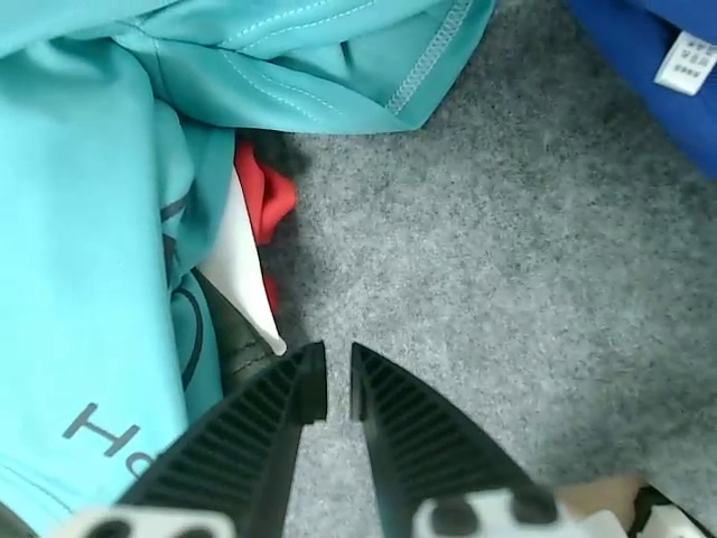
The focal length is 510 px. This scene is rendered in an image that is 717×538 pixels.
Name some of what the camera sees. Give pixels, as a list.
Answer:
- teal shirt [102, 224]

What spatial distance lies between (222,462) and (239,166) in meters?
0.10

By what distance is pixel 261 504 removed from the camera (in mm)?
84

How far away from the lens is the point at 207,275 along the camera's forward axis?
0.530 ft

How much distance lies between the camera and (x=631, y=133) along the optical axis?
0.598ft

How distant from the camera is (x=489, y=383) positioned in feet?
0.67

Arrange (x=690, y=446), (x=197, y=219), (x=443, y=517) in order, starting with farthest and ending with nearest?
1. (x=690, y=446)
2. (x=197, y=219)
3. (x=443, y=517)

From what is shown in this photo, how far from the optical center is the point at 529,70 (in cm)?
17.5

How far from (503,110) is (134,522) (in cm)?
16.5

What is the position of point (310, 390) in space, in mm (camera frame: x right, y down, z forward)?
(-9, 30, 121)

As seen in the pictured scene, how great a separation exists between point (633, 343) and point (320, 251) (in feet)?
0.42

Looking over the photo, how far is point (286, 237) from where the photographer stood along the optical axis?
194mm

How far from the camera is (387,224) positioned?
7.71 inches

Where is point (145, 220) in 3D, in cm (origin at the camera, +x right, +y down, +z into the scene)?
(-5.3, -1.1, 13.2)

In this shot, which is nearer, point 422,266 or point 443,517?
point 443,517

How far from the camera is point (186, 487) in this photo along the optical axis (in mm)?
84

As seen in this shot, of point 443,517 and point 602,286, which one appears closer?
point 443,517

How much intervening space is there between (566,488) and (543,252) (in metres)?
0.11
